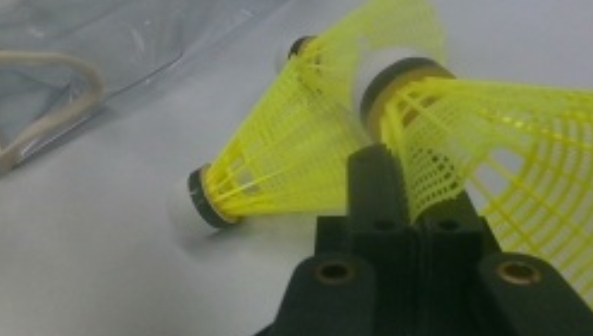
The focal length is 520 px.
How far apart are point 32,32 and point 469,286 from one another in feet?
1.304

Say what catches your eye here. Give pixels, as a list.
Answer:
- yellow shuttlecock (546, 166)

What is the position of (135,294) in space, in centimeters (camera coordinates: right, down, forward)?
(-6.3, 5.0, 21.4)

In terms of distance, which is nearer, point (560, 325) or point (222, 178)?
point (560, 325)

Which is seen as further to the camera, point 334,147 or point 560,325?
point 334,147

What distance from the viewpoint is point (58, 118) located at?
11.47 inches

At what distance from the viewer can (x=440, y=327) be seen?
0.252ft

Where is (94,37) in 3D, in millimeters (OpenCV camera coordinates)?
(-134, -88, 362)

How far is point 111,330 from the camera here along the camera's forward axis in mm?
206

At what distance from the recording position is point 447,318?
0.251ft

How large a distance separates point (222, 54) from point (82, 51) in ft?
0.339

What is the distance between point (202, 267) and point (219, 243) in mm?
12

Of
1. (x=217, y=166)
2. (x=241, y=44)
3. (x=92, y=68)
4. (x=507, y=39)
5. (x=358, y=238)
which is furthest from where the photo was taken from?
(x=241, y=44)

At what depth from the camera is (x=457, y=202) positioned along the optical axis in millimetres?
84

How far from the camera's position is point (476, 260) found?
0.075 meters

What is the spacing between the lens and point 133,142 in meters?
0.278

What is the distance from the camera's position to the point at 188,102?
0.289 metres

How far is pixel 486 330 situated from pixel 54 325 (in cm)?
19.6
